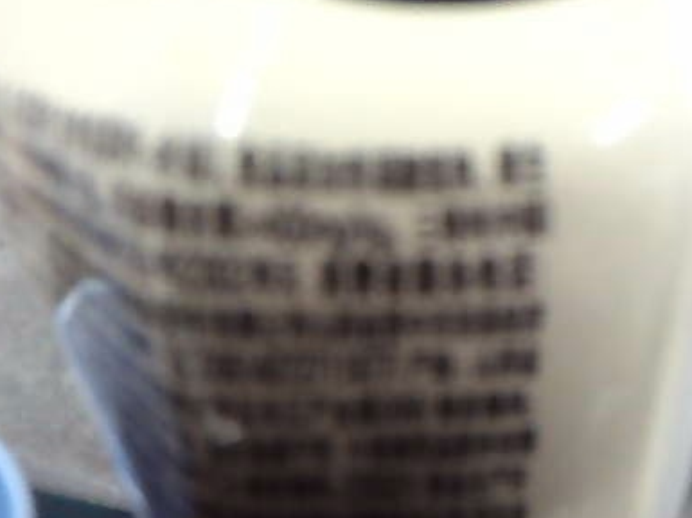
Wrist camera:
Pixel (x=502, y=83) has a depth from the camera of 5.6 centimetres.
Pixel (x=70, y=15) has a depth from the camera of 6.5 centimetres.
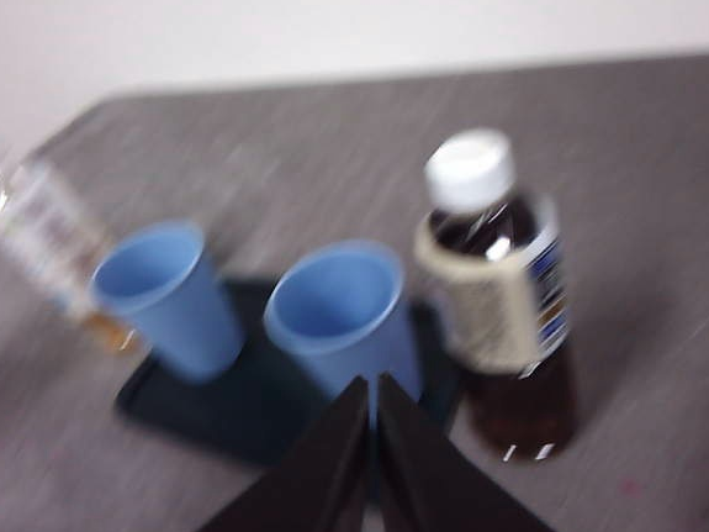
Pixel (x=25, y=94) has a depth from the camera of 109.1 centimetres.
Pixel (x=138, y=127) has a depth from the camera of 85.9 centimetres.
